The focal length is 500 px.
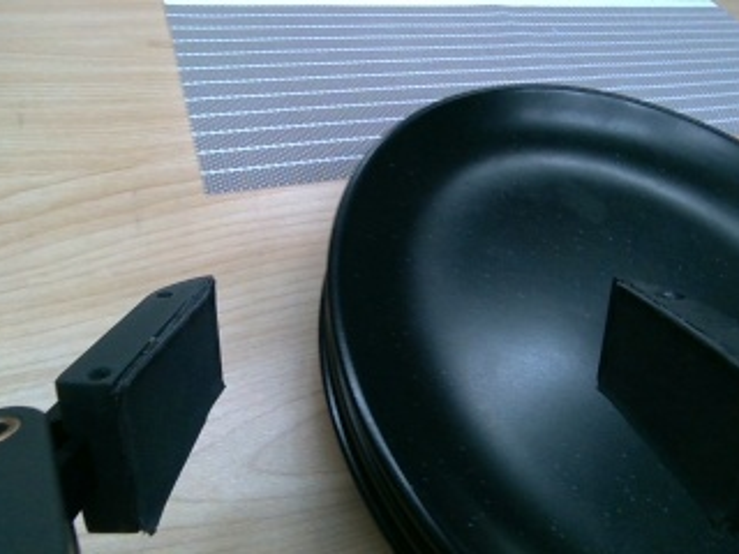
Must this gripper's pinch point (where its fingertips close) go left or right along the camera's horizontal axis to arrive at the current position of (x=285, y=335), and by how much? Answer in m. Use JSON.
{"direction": "left", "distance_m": 0.038}

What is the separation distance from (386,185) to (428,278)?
0.04 m

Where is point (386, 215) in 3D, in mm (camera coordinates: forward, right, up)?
(170, 6, 21)

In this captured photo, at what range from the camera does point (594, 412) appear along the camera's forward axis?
0.16 meters

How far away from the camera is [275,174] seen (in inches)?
8.59

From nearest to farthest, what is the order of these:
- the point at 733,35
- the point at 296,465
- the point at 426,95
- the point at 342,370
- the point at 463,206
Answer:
the point at 342,370 → the point at 296,465 → the point at 463,206 → the point at 426,95 → the point at 733,35

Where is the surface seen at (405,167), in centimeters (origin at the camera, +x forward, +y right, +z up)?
(17.9, 1.3, 3.9)

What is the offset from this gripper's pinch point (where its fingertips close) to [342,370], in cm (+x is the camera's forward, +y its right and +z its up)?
(0.6, -1.5, -1.5)

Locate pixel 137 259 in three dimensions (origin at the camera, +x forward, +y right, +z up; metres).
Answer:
(0.181, -0.084, 0.006)

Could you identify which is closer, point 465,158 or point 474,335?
point 474,335

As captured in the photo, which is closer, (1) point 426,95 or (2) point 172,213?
(2) point 172,213

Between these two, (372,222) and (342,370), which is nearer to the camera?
(342,370)

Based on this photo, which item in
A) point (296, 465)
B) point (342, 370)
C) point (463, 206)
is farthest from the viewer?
point (463, 206)

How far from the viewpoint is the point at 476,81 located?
11.47 inches

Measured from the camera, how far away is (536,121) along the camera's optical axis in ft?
0.70

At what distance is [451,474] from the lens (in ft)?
0.45

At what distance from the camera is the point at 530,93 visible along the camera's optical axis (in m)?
0.21

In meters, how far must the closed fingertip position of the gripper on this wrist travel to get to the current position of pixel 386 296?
0.05

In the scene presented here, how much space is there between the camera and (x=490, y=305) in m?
0.18

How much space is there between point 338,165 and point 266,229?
5.1cm

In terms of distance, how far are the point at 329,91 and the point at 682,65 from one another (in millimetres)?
266

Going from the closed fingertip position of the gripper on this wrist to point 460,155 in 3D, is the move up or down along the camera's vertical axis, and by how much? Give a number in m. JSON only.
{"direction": "up", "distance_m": 0.056}

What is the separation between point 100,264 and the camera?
17.7 cm

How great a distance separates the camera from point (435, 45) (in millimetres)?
308

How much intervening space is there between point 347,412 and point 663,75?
0.35 metres

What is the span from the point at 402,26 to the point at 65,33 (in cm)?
18.9

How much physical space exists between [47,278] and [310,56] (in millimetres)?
180
